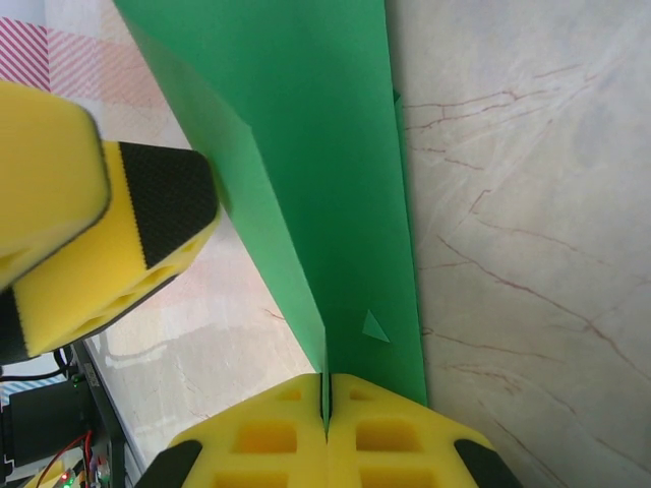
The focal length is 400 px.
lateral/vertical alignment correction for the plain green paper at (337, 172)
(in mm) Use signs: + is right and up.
[2, 49]
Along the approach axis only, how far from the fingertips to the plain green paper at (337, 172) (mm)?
16
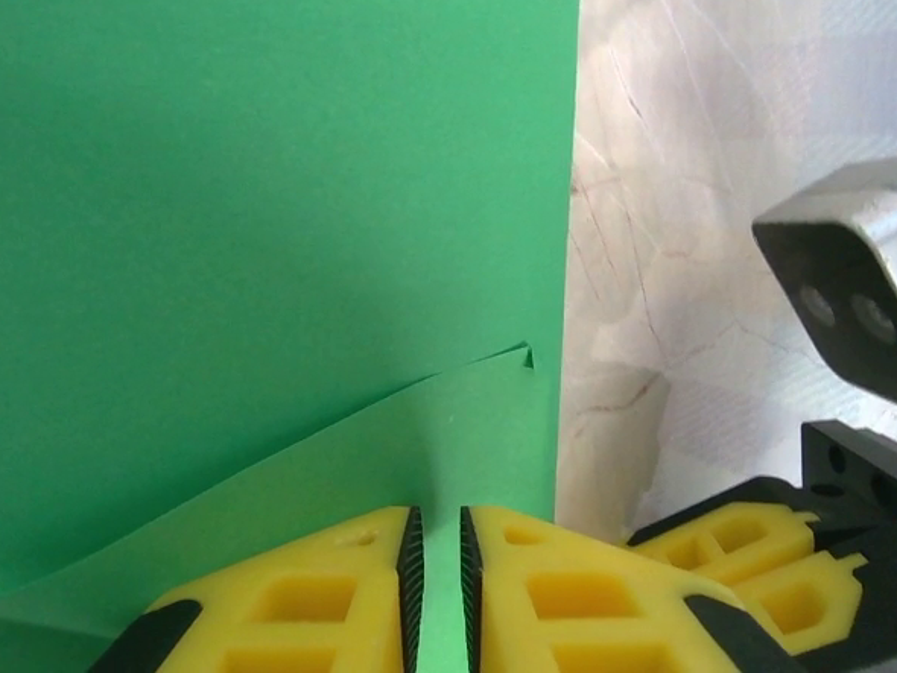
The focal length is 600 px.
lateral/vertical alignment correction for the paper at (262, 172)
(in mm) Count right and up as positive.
[-20, 57]
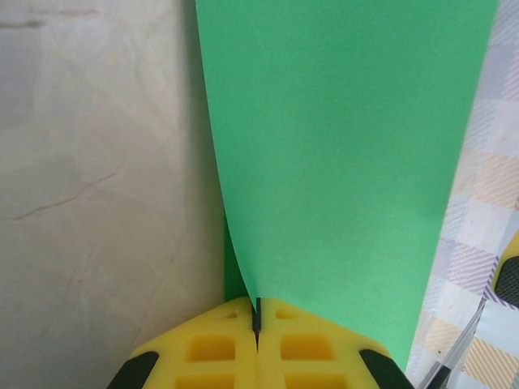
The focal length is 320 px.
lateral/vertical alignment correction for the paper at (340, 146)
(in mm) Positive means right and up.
[25, 44]
